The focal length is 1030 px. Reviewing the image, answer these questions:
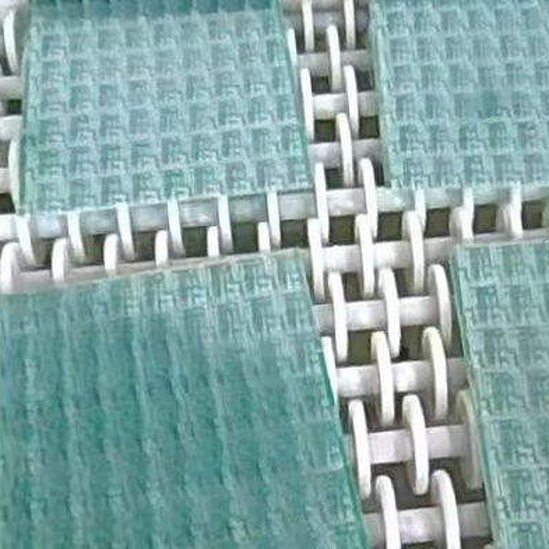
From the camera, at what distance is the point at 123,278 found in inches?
18.55

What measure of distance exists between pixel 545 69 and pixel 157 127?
0.208 m

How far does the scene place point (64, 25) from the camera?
0.587m

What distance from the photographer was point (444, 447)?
1.420 feet

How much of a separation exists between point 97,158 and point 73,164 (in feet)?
0.039

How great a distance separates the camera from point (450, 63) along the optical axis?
21.81 inches

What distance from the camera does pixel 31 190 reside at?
507mm

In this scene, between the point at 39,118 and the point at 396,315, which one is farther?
the point at 39,118

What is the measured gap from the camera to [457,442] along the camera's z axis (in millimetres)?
435

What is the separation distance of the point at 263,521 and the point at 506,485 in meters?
0.097

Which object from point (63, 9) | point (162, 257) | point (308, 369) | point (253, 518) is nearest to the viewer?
point (253, 518)

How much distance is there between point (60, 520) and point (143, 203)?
163 millimetres

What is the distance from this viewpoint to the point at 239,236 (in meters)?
0.517

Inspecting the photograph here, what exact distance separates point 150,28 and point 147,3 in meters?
0.022

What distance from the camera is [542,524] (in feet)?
1.284

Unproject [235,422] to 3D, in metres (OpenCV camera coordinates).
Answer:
(-0.016, 0.061, 0.425)

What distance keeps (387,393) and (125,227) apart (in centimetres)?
15.6

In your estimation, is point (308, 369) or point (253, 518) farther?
point (308, 369)

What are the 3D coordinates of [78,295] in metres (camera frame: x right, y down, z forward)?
(-0.087, 0.010, 0.468)

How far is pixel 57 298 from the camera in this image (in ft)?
1.535

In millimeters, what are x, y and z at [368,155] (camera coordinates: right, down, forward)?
(49, -61, 535)

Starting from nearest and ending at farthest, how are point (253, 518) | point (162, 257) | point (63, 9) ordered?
point (253, 518) < point (162, 257) < point (63, 9)

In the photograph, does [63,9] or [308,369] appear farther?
[63,9]
